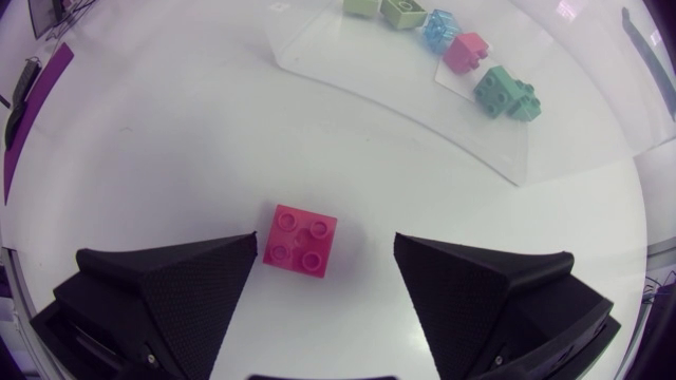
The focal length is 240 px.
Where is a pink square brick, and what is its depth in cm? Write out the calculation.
Position in the image: (301, 242)
Opposite edges: (268, 233), (331, 249)
Size in the image = √((331 − 268)² + (249 − 233)²) = 65 px
True size ≈ 3.2 cm
Distance = focal length × true size / size in the image = 240 × 3.2 / 65 = 11.8 cm
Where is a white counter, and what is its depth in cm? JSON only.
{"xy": [158, 158], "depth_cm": 14.4}
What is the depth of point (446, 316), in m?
0.061
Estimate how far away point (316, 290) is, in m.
0.125
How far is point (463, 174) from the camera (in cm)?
14.9
